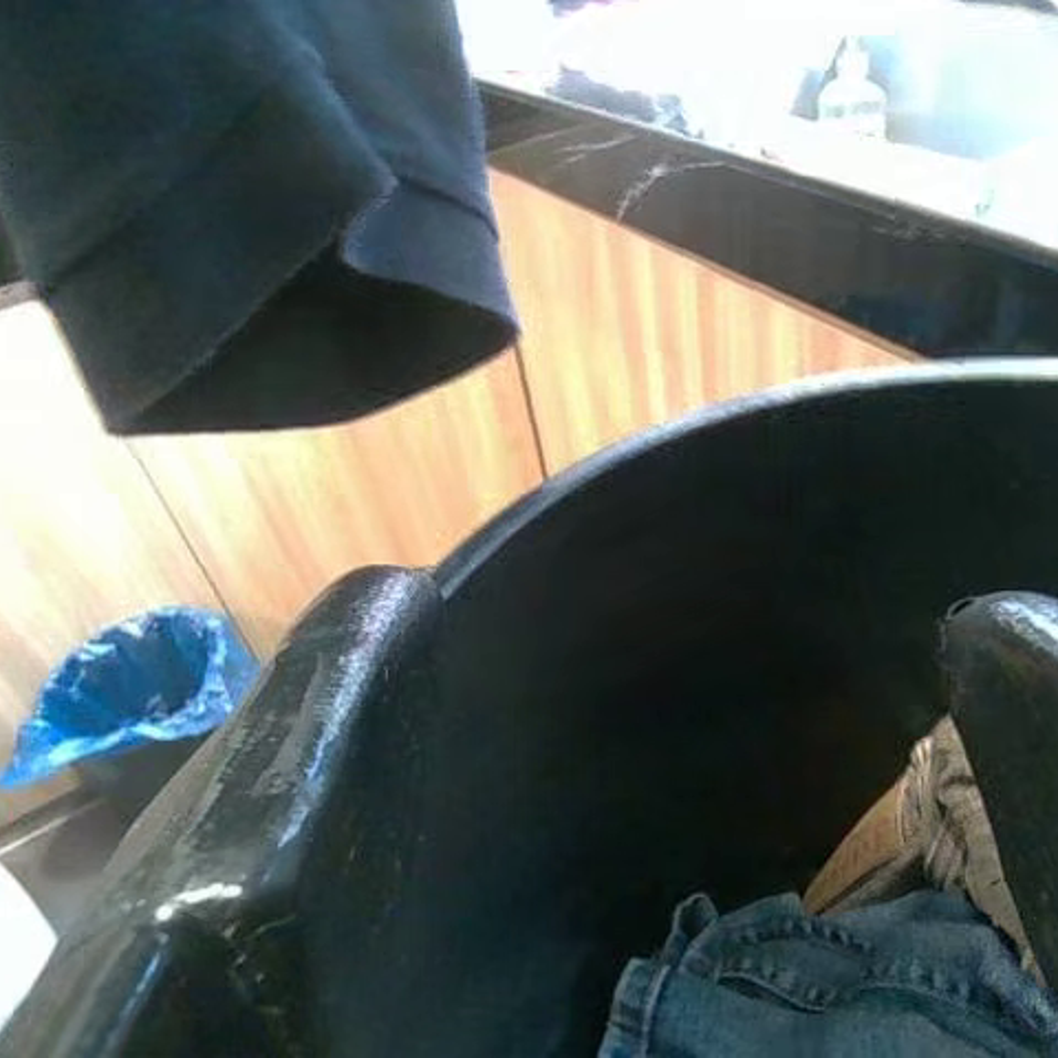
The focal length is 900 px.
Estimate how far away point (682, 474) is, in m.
0.275
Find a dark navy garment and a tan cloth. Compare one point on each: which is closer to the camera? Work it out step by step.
Dark navy garment: pixel (243, 181), depth ~ 16.9 cm
Tan cloth: pixel (924, 836), depth ~ 33.2 cm
Depths: 16.9 < 33.2
Closer: dark navy garment
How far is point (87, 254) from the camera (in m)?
0.165
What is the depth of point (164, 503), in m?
1.073
